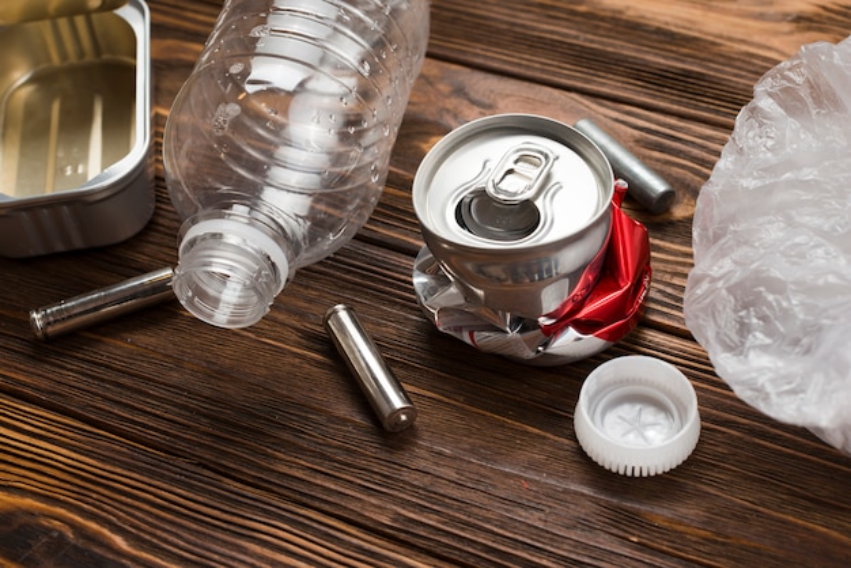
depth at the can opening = 49.0 cm
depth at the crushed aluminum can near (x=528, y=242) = 47.8 cm
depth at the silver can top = 49.5 cm
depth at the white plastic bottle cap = 50.2 cm
